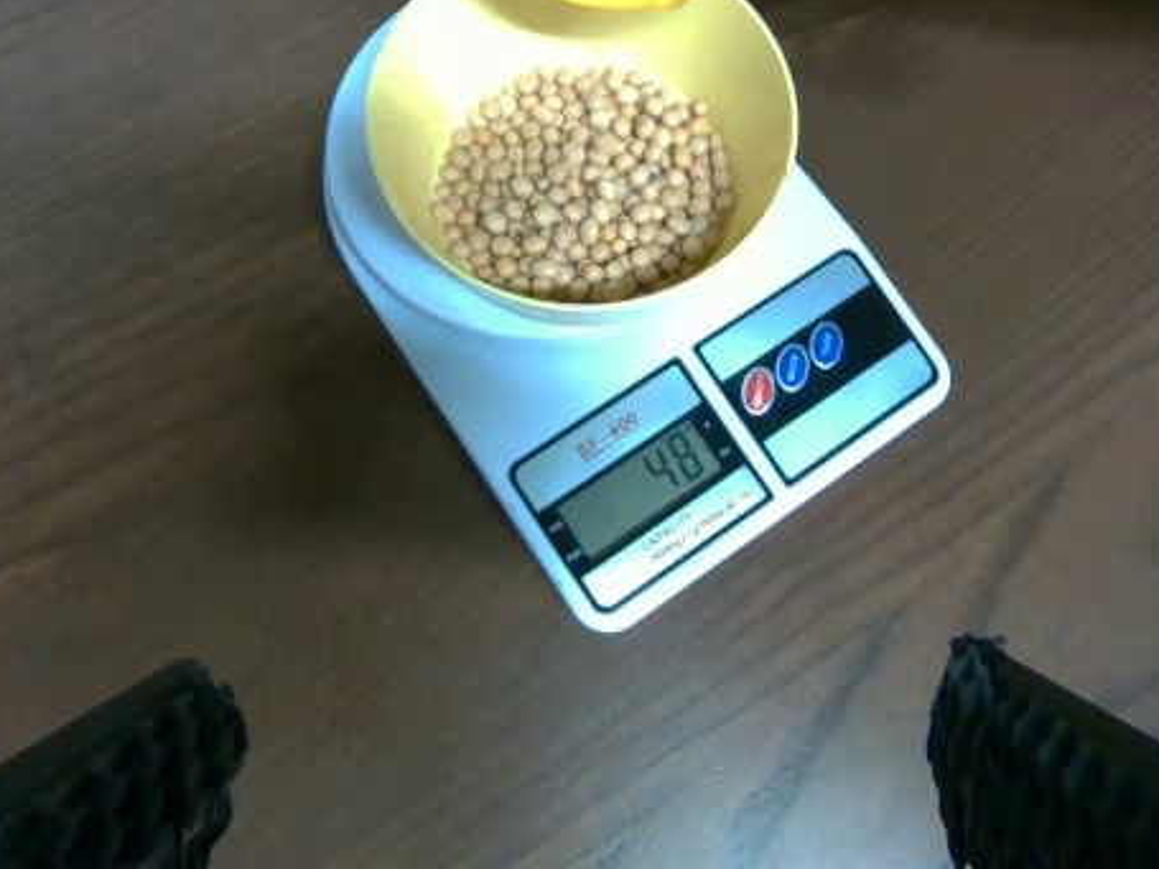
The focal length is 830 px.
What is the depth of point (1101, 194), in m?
0.322
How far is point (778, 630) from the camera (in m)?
0.273
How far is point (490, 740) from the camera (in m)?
0.262
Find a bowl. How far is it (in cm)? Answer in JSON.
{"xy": [482, 29], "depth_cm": 25.8}
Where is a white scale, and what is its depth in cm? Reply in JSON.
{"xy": [658, 426], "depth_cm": 26.9}
